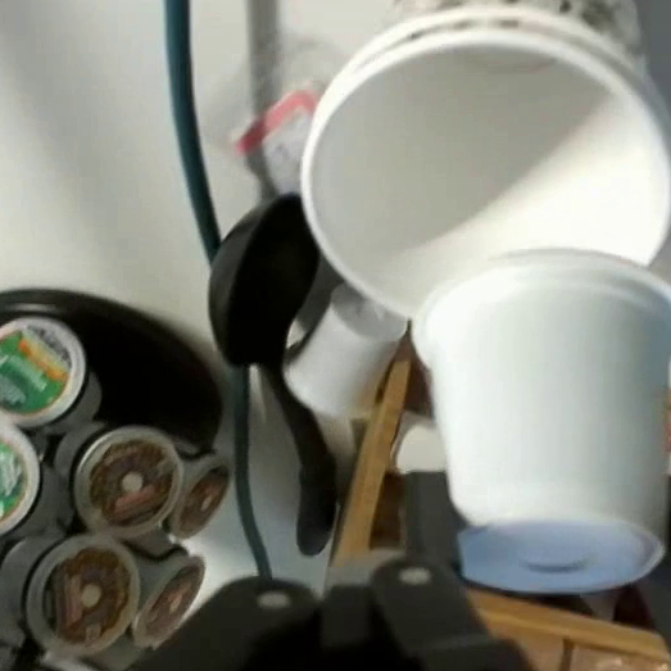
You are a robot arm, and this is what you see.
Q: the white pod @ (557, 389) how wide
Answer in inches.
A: around 1.5 inches
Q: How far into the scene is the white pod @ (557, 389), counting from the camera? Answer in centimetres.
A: around 15.3 centimetres
